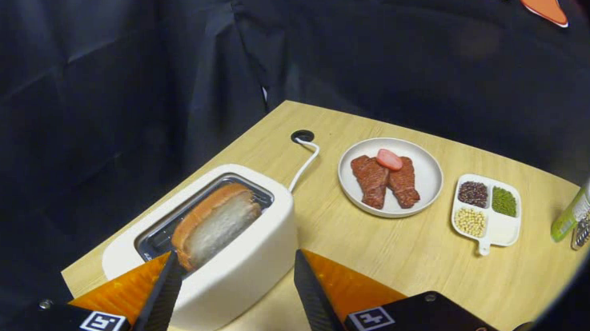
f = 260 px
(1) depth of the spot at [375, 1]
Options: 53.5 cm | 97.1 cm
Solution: 53.5 cm
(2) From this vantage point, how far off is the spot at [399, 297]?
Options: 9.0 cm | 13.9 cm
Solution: 9.0 cm
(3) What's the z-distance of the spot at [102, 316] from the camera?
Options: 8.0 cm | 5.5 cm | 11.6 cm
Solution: 5.5 cm
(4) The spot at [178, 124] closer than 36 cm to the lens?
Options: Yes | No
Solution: No
